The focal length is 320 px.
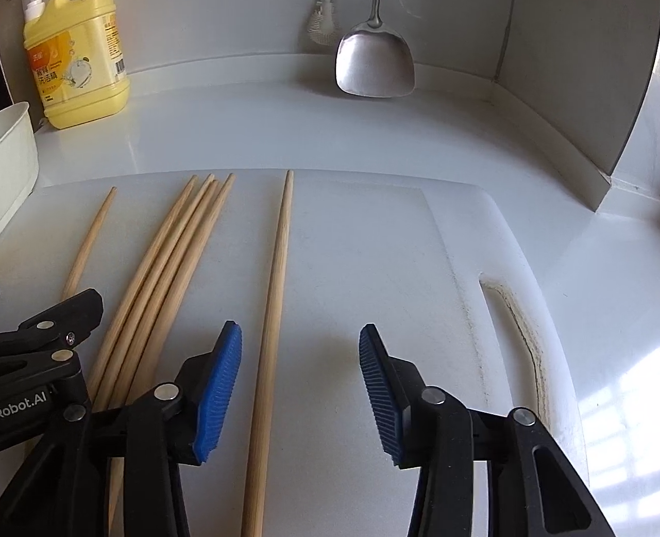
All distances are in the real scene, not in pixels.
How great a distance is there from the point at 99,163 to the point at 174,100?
0.152 m

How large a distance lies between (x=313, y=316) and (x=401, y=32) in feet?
1.350

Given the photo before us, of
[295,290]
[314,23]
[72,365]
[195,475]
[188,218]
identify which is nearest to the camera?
[72,365]

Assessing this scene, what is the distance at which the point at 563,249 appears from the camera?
201 mm

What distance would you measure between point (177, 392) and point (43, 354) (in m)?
0.045

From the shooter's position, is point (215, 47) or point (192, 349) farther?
point (215, 47)

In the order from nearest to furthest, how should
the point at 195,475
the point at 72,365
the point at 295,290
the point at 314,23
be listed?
the point at 72,365 < the point at 195,475 < the point at 295,290 < the point at 314,23

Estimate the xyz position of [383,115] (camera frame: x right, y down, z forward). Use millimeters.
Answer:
(59, -160, 306)

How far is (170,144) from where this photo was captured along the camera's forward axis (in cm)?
24.5

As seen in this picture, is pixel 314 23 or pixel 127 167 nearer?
pixel 127 167

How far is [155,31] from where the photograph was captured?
0.295m

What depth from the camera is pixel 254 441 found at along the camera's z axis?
101mm

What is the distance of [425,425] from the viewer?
0.071 m

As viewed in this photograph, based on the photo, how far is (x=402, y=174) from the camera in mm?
233

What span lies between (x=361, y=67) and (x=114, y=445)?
382 mm

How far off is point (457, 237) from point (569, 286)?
9.7 cm

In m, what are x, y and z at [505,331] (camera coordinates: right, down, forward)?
(0.091, 0.032, 0.143)

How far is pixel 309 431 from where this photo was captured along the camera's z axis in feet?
0.349

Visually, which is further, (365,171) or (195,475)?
(365,171)

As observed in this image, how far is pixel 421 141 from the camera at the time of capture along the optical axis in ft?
0.905

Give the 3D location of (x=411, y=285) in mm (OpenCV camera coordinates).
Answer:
(40, 8, 154)

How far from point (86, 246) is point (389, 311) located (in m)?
0.176

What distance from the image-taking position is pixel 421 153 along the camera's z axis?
259 mm
